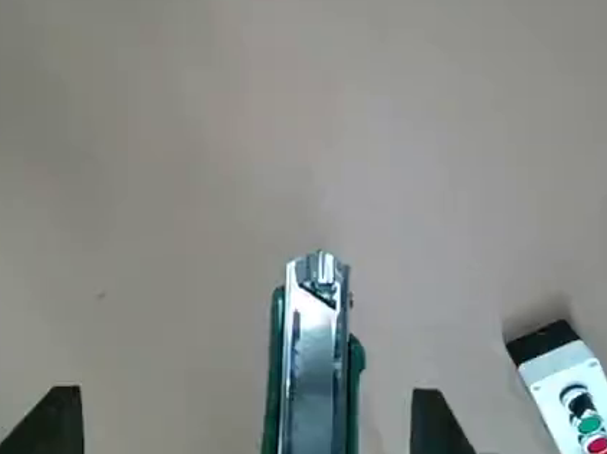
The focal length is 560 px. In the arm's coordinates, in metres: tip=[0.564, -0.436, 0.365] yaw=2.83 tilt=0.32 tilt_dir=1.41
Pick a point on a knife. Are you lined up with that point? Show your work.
Knife: at (314, 380)
Where the gripper would land: (255, 98)
Gap right in the image ≈ 0.020 m
Gap up in the image ≈ -0.018 m
Image right, in the arm's axes = (cos(yaw), sin(yaw)) = (cos(2.83), sin(2.83)) = (-0.952, 0.307)
Image up, in the arm's axes = (-sin(yaw), cos(yaw)) = (-0.307, -0.952)
Move = gap right × image right + gap up × image up = 0.020 × (-0.952, 0.307) + (-0.018) × (-0.307, -0.952) = (-0.014, 0.023) m
Goal = tip + move = (0.564, -0.436) + (-0.014, 0.023) = (0.550, -0.413) m
Distance to move = √((-0.014)² + 0.023²) = 0.027 m
Lined up (within 0.02 m)? 0.027 ≥ 0.02, so no
